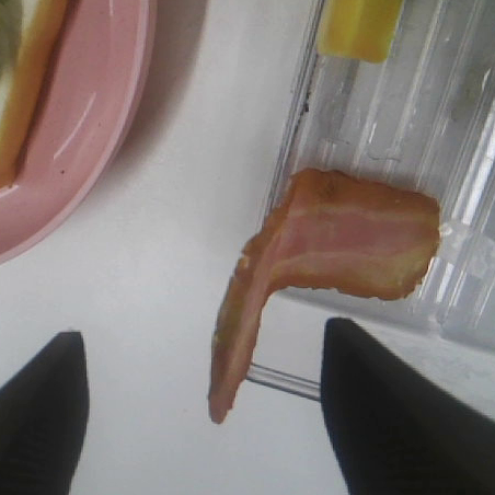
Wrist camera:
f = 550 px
[request] am i left of the bacon strip @ (358, 237)
1. Yes
2. No
[reply] 1
[request] Estimate the camera's range to the bacon strip @ (358, 237).
1. 9.3 centimetres
2. 4.5 centimetres
3. 19.0 centimetres
[reply] 3
